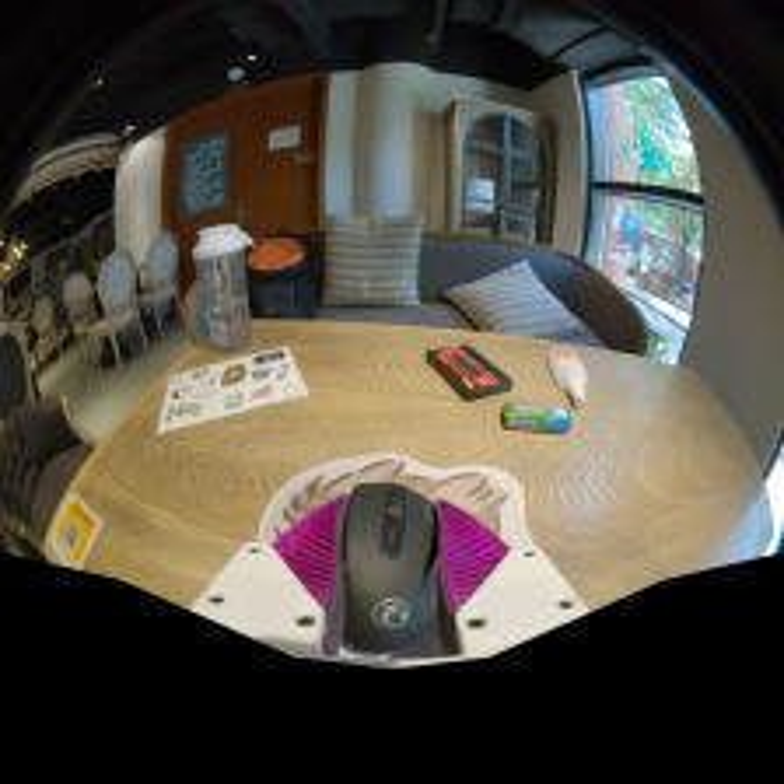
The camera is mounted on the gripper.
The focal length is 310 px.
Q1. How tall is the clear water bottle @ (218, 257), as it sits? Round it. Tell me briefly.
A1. Its top is 21 cm up.

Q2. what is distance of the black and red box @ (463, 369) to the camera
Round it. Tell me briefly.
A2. About 42 cm from the camera.

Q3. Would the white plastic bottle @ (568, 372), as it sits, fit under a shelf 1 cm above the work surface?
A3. no

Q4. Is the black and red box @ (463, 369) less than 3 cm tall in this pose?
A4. yes

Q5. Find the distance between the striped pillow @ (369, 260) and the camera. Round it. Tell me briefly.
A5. Roughly 123 cm from the viewpoint.

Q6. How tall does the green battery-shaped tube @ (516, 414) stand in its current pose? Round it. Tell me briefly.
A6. I'd say 2 cm.

